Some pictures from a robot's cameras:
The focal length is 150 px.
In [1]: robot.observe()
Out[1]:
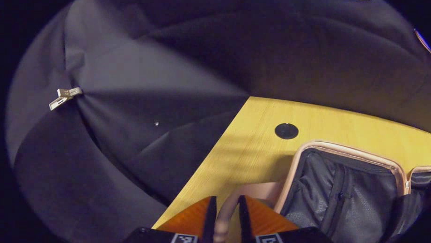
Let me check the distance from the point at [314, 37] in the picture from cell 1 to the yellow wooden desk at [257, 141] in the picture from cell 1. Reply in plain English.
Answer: The straight-line distance between the point at [314, 37] in the picture from cell 1 and the yellow wooden desk at [257, 141] in the picture from cell 1 is 26.4 cm.
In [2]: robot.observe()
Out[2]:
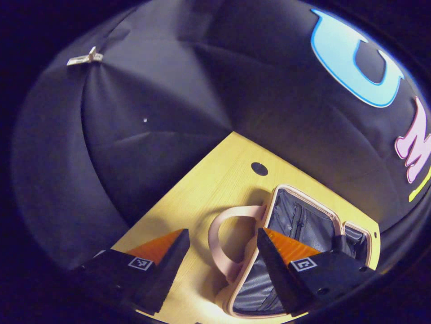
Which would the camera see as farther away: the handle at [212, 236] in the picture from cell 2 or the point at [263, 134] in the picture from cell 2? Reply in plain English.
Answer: Of the handle at [212, 236] in the picture from cell 2 and the point at [263, 134] in the picture from cell 2, the one with the larger depth is the point at [263, 134] in the picture from cell 2.
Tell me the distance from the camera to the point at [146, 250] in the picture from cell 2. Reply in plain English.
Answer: The camera is separated from the point at [146, 250] in the picture from cell 2 by 8.7 cm.
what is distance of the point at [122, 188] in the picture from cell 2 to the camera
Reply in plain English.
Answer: Relative to the camera, the point at [122, 188] in the picture from cell 2 sits at a depth of 35.6 cm.
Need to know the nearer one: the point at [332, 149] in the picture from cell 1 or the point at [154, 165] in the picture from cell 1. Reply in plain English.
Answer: Looking at the point at [332, 149] in the picture from cell 1 and the point at [154, 165] in the picture from cell 1, the camera sits closer to the point at [332, 149] in the picture from cell 1.
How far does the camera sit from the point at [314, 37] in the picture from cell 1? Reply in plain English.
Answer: The distance from the camera to the point at [314, 37] in the picture from cell 1 is 19.4 cm.
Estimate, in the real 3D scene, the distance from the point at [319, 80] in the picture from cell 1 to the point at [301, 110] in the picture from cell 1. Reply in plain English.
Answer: The point at [319, 80] in the picture from cell 1 and the point at [301, 110] in the picture from cell 1 are 9.3 cm apart.
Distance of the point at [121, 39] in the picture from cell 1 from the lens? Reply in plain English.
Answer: The distance between the lens and the point at [121, 39] in the picture from cell 1 is 27.1 cm.
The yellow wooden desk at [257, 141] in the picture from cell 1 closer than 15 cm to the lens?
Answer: no
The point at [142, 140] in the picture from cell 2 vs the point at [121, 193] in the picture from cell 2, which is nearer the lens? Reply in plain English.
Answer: Of the point at [142, 140] in the picture from cell 2 and the point at [121, 193] in the picture from cell 2, the one in front from the camera's view is the point at [121, 193] in the picture from cell 2.
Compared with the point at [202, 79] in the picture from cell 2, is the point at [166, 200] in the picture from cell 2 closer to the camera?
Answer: yes
